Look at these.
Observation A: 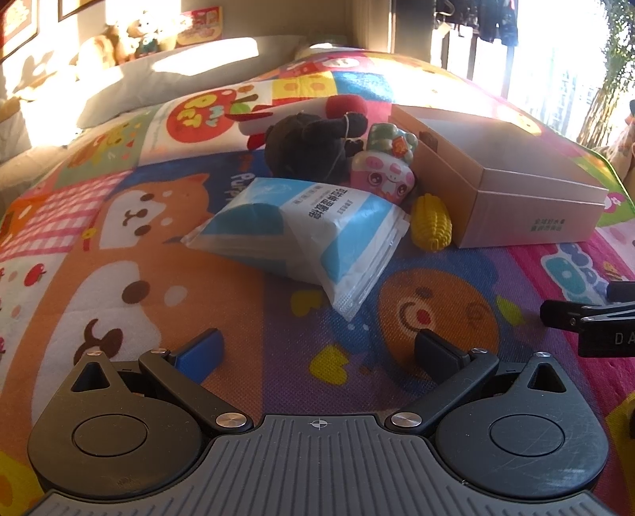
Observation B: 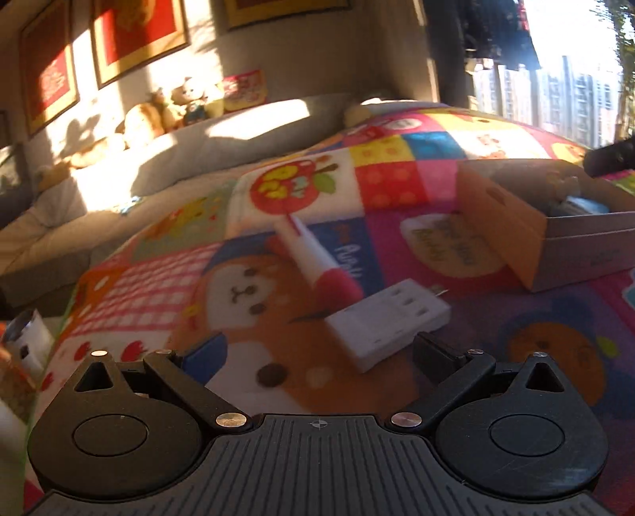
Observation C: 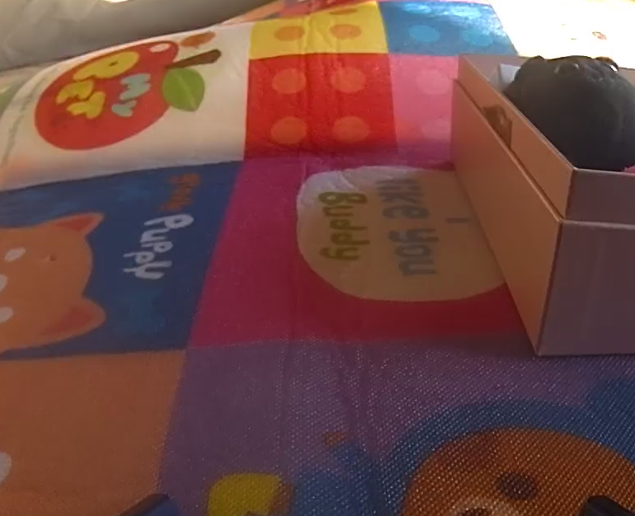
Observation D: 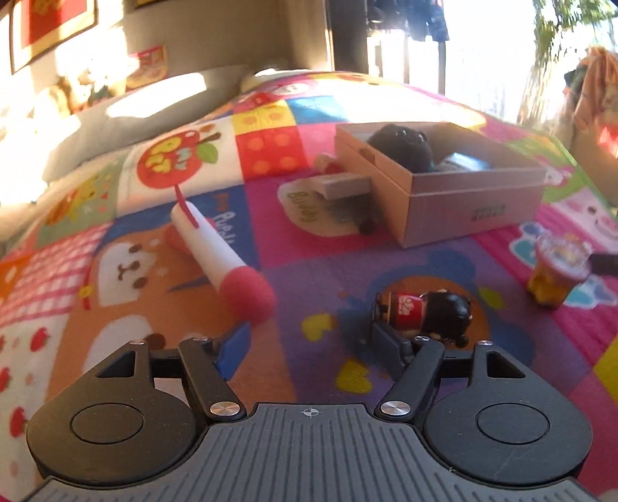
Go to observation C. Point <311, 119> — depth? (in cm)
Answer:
39.1 centimeters
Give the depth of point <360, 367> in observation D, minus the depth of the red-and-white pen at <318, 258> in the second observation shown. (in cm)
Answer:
-9.6 centimeters
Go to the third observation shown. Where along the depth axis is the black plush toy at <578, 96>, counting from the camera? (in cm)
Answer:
22.0 centimeters
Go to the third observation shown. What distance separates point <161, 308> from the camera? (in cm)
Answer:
23.4 centimeters
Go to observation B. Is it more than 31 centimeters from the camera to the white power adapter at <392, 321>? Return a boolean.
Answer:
false
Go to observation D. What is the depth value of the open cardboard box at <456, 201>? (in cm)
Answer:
21.5 centimeters
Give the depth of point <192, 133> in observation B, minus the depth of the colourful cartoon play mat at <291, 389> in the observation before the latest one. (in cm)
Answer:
108.3 centimeters
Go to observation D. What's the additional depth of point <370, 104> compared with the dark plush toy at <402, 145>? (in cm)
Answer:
22.5 centimeters
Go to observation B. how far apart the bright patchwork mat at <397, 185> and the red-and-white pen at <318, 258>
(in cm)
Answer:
21.5 centimeters
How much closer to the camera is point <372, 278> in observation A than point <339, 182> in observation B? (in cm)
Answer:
25.7 centimeters
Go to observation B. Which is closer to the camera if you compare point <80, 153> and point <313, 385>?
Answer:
point <313, 385>
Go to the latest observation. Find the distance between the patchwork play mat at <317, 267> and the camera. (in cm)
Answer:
22.6 centimeters
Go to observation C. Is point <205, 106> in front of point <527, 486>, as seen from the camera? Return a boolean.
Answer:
false
